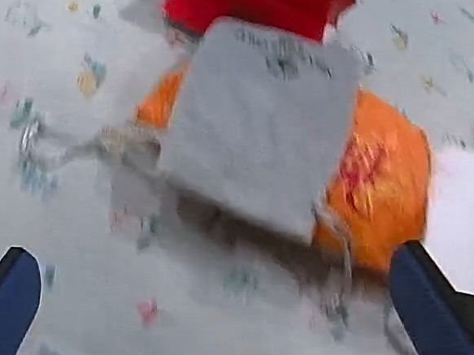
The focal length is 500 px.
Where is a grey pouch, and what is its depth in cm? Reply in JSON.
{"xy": [256, 136], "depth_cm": 20.5}
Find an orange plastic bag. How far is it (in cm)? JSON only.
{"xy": [378, 188], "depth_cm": 21.0}
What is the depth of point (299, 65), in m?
0.223
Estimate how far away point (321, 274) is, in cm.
22.0
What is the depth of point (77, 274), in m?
0.192
